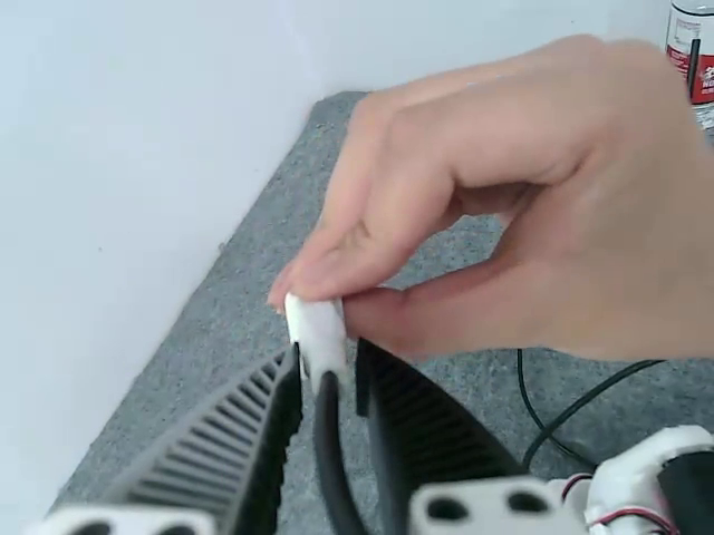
* **pixel [527, 30] camera distance (centimetres):** 62.5
* **measured distance pixel [385, 382] to pixel [527, 30] (centimetres):** 64.0
* **pixel [92, 308] depth value (centimetres):** 50.1
